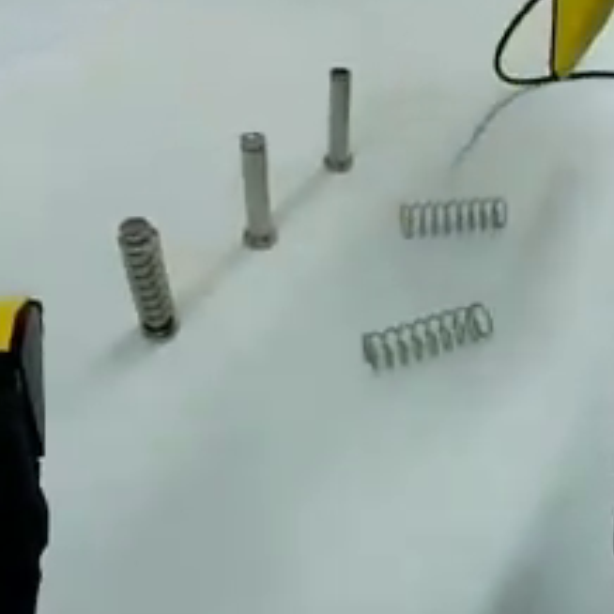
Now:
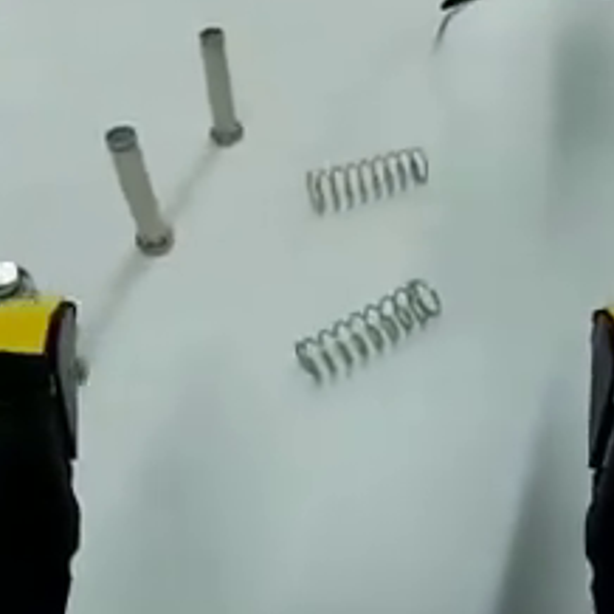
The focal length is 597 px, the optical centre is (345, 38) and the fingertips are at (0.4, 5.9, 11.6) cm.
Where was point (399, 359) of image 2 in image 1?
[451, 367]
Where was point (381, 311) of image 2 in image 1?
[441, 322]
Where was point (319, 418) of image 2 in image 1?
[376, 407]
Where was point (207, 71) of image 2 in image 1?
[331, 105]
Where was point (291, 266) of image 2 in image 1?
[373, 277]
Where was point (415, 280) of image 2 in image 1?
[476, 303]
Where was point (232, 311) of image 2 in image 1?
[316, 304]
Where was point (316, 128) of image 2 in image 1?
[416, 168]
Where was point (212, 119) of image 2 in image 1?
[328, 147]
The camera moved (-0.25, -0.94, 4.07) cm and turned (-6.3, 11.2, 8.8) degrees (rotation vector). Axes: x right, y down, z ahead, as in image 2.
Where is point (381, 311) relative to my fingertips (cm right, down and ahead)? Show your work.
In image 1: (441, 322)
Lens distortion: too large to triangulate
Estimated depth ≈ 19.2 cm
Right of the camera ≈ 1.2 cm
Down from the camera ≈ 9.5 cm
Offset = (right, down, depth) - fingertips = (1.2, 9.5, 19.2) - (0.4, 5.9, 11.6) = (0.8, 3.6, 7.6) cm
Is that point where the fingertips would close? no
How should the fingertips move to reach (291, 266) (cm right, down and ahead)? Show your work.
In image 1: (373, 277)
Lens distortion: large, but it has little effect on this depth
Corrected for the turn = (373, 277) rotated by (6.3, -11.2, -8.8) degrees = (287, 207)
Parallax in y = 207 - 266 = -59 px
Pixels from centre = 207 - 38 = 169 px
Depth = (focal length × move down - pixels from centre × move ahead) / parallax = (597 × (-0.94) - 169 × 4.07) / (-59) = (-561.18 - 687.83) / (-59) = -1249.01 / (-59) = 21.2 cm
Right of the camera ≈ -2.0 cm
Down from the camera ≈ 8.6 cm
Offset = (right, down, depth) - fingertips = (-2.0, 8.6, 21.2) - (0.4, 5.9, 11.6) = (-2.4, 2.7, 9.6) cm
Is that point where the fingertips would close? no
